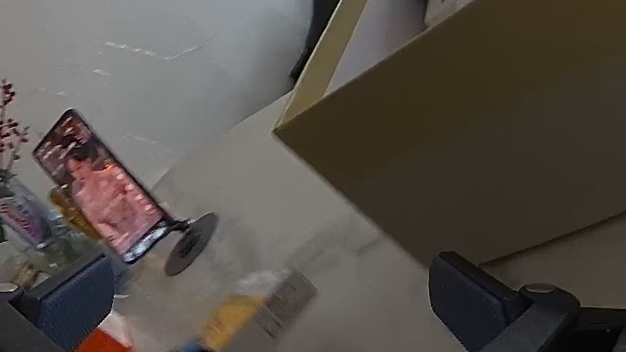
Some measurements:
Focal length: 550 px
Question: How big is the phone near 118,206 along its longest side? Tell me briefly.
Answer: Maybe 6.5 inches.

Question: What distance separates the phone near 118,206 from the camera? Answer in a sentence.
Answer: The phone near 118,206 sits about 21.9 inches away.

